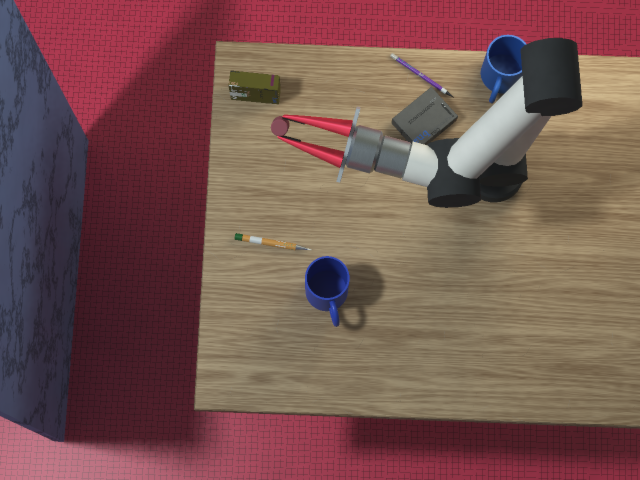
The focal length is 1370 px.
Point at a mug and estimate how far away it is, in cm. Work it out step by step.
Position in the image: (502, 64)
Opposite edges: (499, 92), (505, 35)
Apparent size = √((505 − 499)² + (92 − 35)²) = 57 px
Physical size ≈ 9.8 cm
Depth = focal length × physical size ÷ apparent size = 1370 × 9.8 ÷ 57 = 235.5 cm
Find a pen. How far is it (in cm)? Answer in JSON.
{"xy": [420, 74], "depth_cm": 236.9}
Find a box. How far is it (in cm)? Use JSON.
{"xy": [424, 118], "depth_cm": 233.1}
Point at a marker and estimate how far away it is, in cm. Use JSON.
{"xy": [269, 242], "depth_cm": 229.5}
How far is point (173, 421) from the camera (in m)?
2.89
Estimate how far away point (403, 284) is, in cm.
229.1
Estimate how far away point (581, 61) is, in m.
2.38
